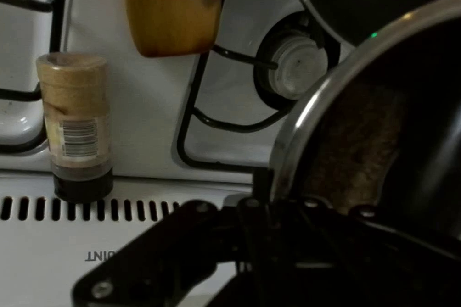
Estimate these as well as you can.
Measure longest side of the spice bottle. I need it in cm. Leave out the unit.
10.6
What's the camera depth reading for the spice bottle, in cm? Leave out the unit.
21.9
